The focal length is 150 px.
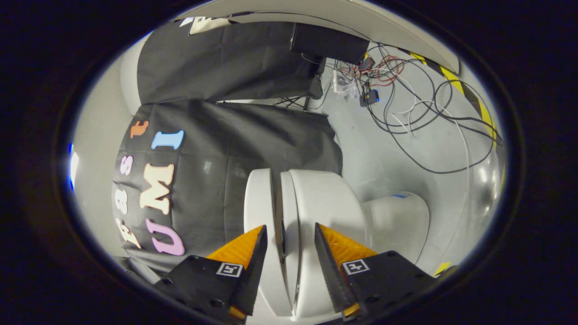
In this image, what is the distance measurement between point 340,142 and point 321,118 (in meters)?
0.283

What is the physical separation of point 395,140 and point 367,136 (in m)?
0.160

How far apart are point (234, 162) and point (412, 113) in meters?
0.796

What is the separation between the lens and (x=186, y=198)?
627mm

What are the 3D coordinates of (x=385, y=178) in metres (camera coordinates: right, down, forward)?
(0.301, 0.036, 0.410)

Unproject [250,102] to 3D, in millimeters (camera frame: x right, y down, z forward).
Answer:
(-309, -555, 961)

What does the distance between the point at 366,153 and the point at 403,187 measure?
23.2 cm

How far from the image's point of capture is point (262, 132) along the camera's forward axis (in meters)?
0.808

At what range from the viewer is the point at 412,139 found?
290mm

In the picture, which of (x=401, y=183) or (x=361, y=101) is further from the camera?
(x=361, y=101)

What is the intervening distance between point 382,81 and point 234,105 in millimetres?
864

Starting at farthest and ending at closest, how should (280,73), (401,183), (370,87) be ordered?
1. (280,73)
2. (370,87)
3. (401,183)

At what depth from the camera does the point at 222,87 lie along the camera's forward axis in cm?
77.3

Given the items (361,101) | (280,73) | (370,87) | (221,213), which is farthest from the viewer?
(280,73)

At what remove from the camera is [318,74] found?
2.877 ft

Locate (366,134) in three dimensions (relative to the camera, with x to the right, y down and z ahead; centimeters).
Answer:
(28.9, -15.1, 50.8)

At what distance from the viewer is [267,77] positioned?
2.616 ft

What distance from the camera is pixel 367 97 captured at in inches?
17.59

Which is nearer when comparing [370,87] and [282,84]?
[370,87]

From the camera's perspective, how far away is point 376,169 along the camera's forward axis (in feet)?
1.500

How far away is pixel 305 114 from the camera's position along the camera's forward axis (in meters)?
0.898

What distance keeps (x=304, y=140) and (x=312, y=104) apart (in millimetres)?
534

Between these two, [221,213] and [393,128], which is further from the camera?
[221,213]
